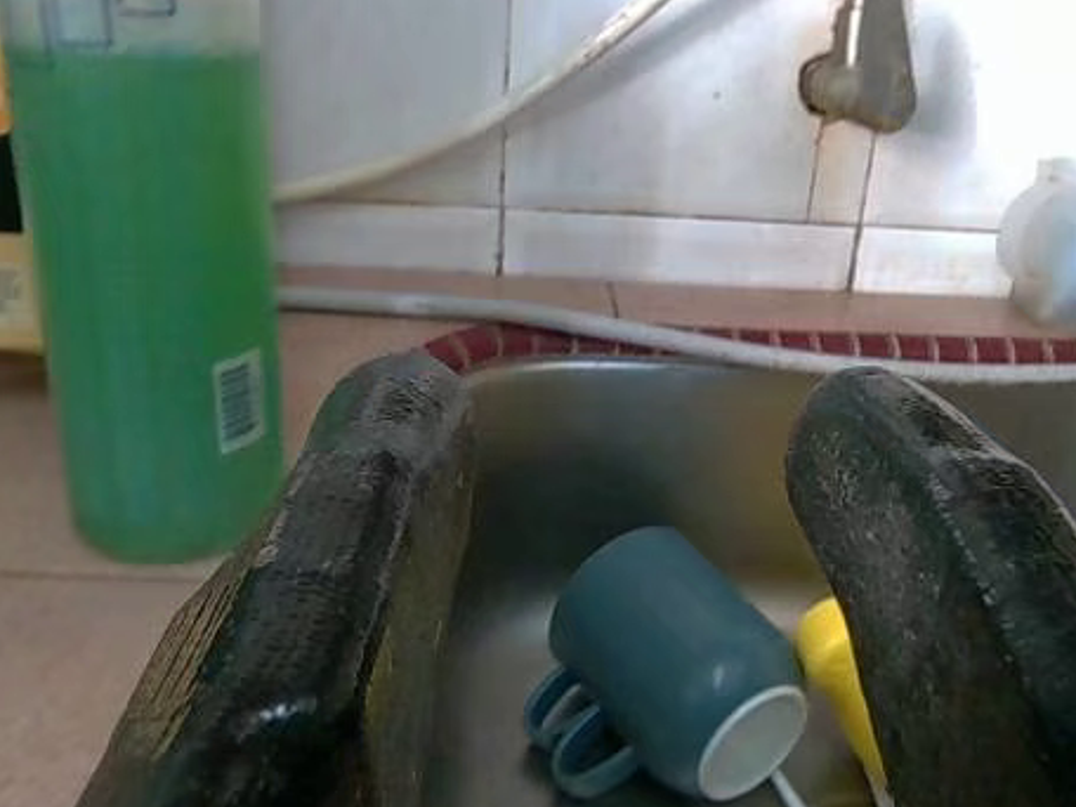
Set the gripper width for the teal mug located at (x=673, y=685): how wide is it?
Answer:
10.6 cm
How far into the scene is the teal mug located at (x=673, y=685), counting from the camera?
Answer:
37.1 cm
